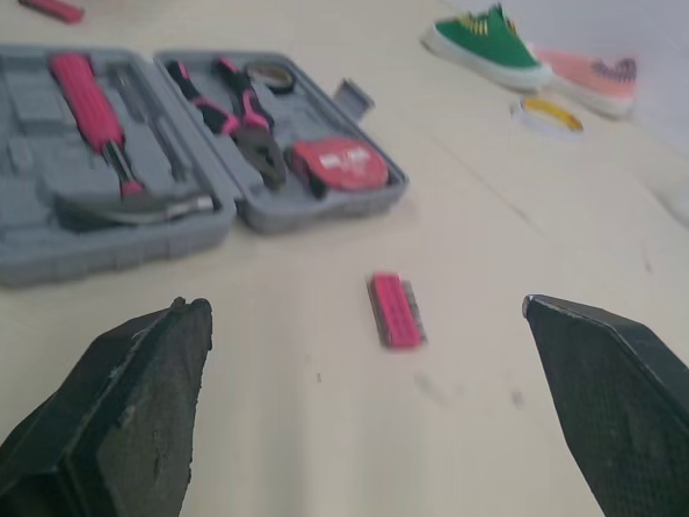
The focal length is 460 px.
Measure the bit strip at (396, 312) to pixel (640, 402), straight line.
19.0 cm.
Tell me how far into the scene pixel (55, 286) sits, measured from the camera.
20.5 cm.
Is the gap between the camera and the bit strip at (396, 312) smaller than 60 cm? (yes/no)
Yes.
